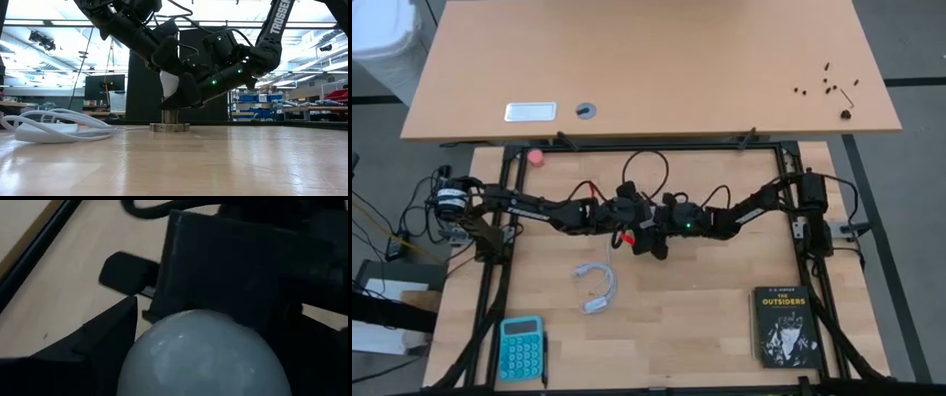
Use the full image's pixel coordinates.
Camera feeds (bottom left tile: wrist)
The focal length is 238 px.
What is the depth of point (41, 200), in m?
0.388
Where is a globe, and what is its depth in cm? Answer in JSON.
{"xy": [202, 359], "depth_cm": 6.6}
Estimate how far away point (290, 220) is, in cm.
8.6
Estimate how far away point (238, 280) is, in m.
0.078
